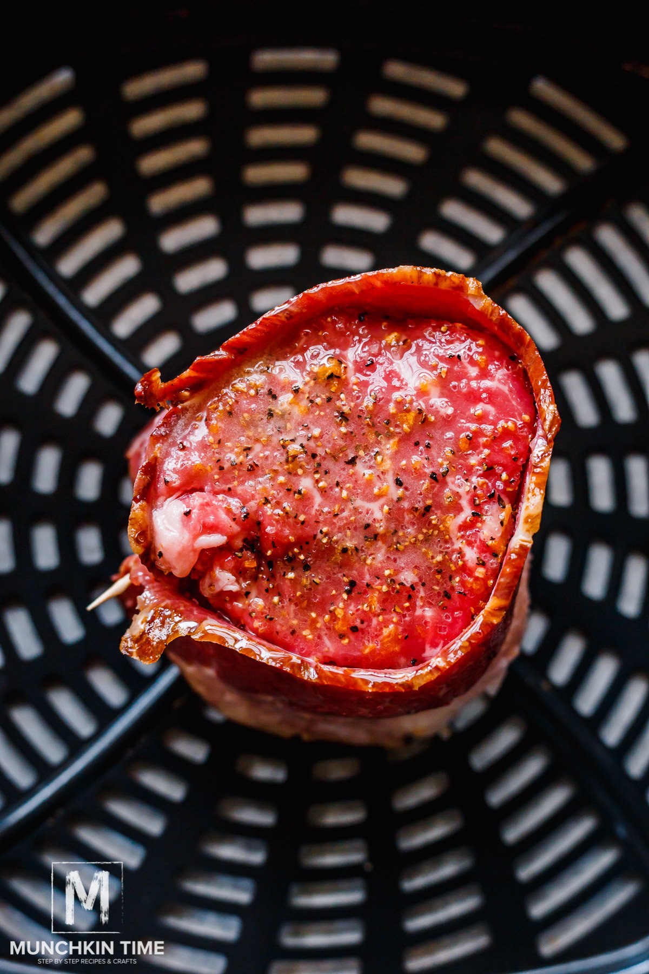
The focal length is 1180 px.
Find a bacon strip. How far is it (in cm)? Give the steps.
Pixel: (285, 664)
Endpoints: (254, 691), (456, 275)
Apparent size = √((456 - 254)² + (691 - 275)²) = 462 px
Actual size ≈ 7.4 cm
Depth = focal length · actual size / apparent size = 1180 · 7.4 / 462 = 18.9 cm
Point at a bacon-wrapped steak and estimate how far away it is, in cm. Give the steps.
Pixel: (343, 508)
Endpoints: (238, 719), (460, 278)
Apparent size = √((460 - 238)² + (719 - 278)²) = 494 px
Actual size ≈ 7.9 cm
Depth = focal length · actual size / apparent size = 1180 · 7.9 / 494 = 18.9 cm
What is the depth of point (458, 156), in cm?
23.4
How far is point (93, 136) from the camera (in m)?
0.230
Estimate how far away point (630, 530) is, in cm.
23.1
